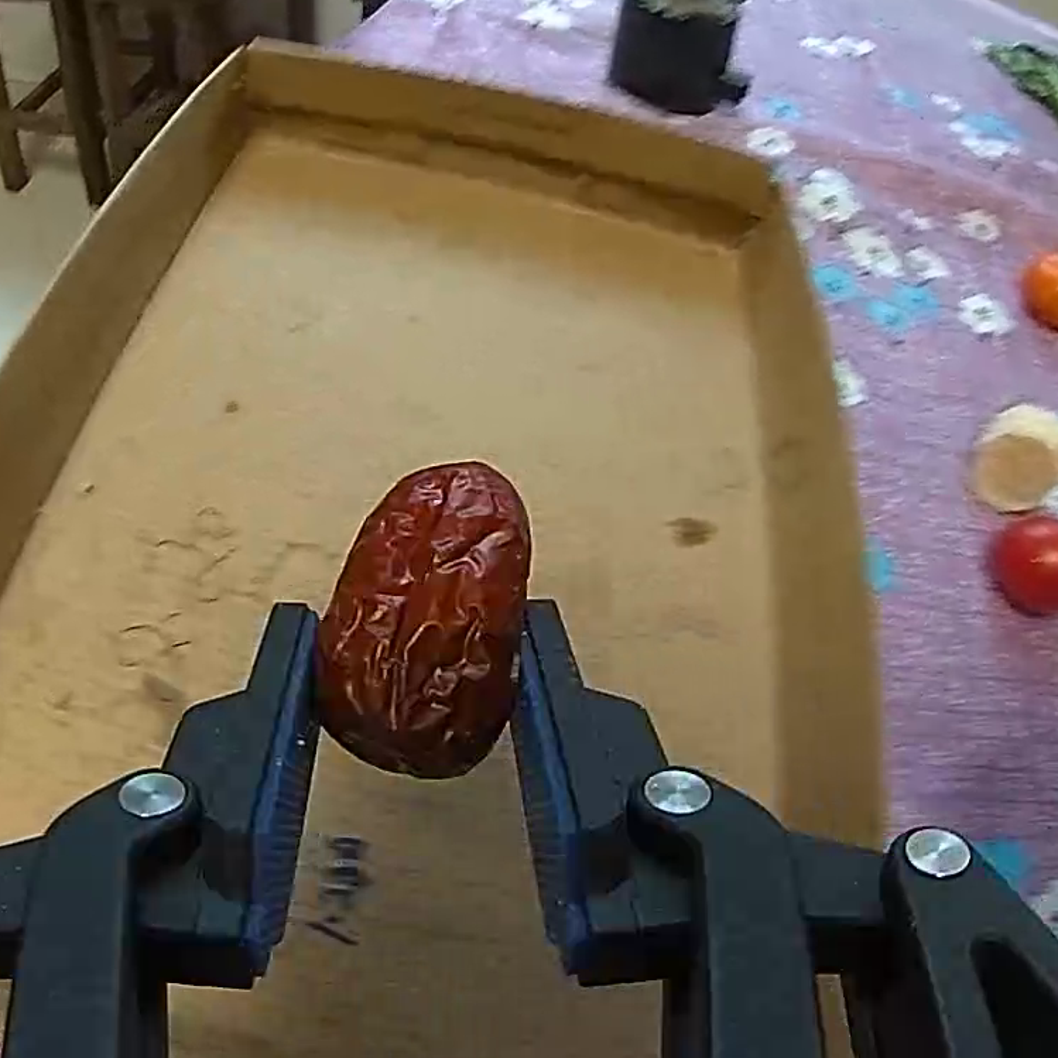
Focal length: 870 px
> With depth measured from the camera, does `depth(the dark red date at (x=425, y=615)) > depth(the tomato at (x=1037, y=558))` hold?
No.
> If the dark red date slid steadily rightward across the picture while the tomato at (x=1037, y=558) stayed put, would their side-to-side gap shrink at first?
Yes.
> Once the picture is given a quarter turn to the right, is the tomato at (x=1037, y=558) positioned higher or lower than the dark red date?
Lower.
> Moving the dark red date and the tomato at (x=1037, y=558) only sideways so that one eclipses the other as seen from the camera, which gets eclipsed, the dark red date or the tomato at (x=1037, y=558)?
The tomato.
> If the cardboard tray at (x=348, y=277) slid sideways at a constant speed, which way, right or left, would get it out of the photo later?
Right.
